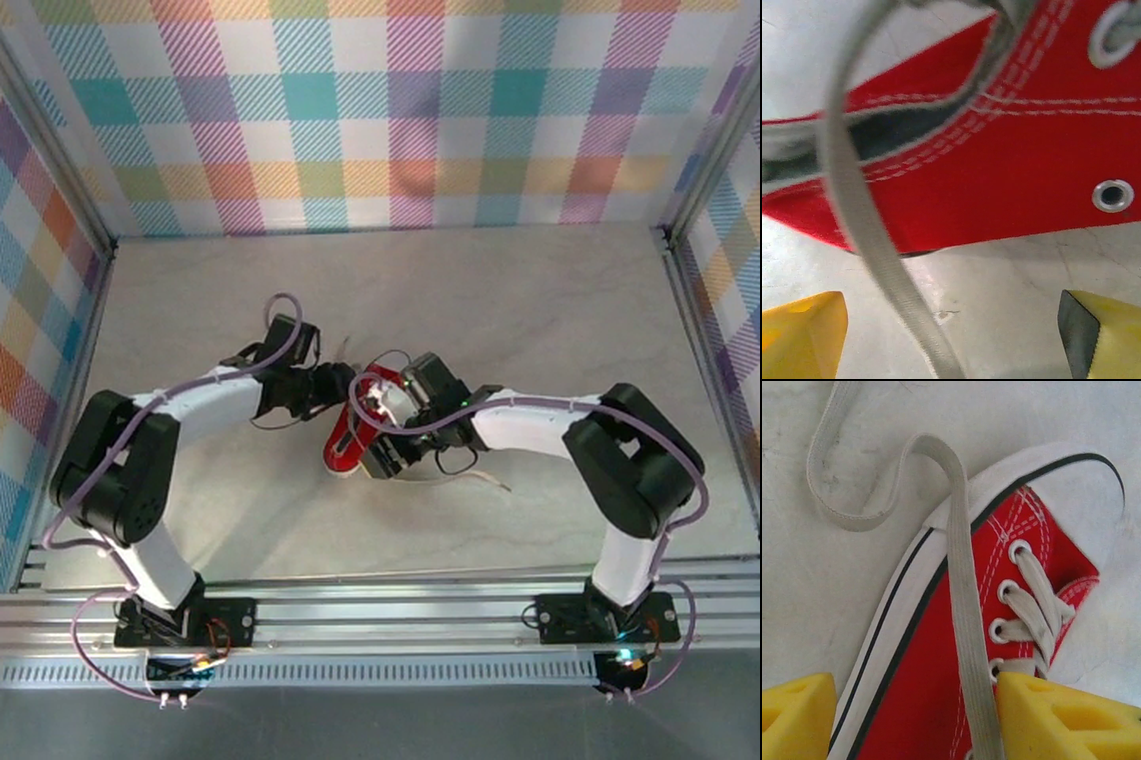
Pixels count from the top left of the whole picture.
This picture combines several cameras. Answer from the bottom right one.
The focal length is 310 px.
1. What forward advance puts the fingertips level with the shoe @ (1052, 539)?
~0.052 m
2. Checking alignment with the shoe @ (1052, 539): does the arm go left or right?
right
